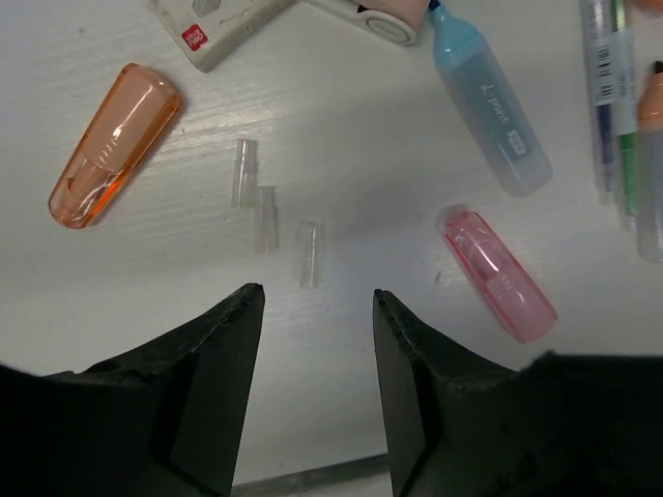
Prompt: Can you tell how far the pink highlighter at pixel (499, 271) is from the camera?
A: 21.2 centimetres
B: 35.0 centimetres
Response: A

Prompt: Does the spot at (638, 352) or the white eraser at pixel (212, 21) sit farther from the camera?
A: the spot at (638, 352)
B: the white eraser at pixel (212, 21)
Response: A

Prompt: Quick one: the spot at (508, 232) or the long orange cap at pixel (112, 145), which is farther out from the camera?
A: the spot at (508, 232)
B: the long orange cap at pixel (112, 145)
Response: A

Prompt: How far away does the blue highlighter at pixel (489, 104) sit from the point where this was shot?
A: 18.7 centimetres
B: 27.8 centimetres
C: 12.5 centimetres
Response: A

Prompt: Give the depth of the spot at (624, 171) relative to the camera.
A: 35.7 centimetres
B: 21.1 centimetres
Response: B

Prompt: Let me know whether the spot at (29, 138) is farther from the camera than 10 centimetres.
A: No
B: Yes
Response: B

